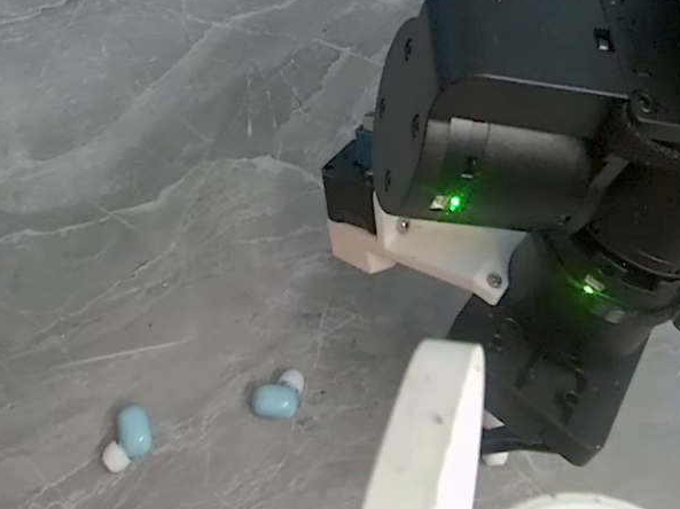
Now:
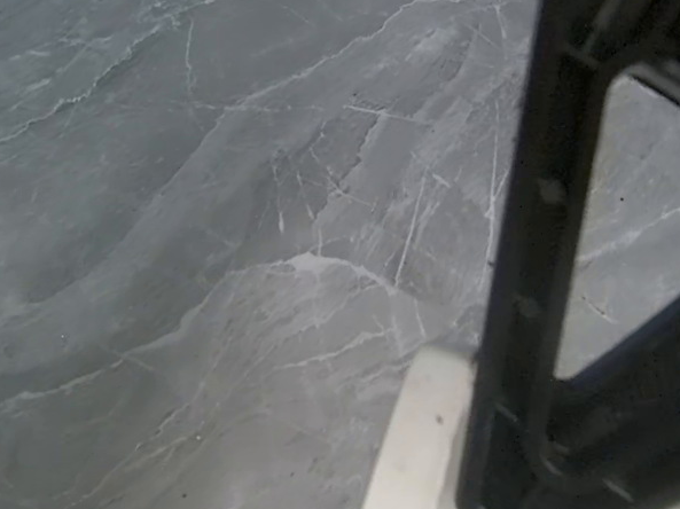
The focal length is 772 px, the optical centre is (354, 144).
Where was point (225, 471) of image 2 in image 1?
[184, 312]
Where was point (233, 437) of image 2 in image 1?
[193, 288]
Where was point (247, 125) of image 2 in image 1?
[230, 41]
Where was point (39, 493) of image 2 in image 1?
[36, 307]
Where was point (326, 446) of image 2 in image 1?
[265, 305]
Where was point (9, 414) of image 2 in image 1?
[14, 244]
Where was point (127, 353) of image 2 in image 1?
[113, 212]
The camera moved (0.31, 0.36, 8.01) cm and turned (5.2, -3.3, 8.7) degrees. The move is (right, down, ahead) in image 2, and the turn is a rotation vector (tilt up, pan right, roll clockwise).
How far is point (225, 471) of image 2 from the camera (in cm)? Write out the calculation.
Same point in image 1: (184, 312)
Lens distortion: small, but non-square pixels can throw off triangulation
Depth by eye ≈ 30.7 cm
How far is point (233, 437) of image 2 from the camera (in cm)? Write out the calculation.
Same point in image 1: (193, 288)
Lens distortion: small, but non-square pixels can throw off triangulation
Depth by eye ≈ 31.6 cm
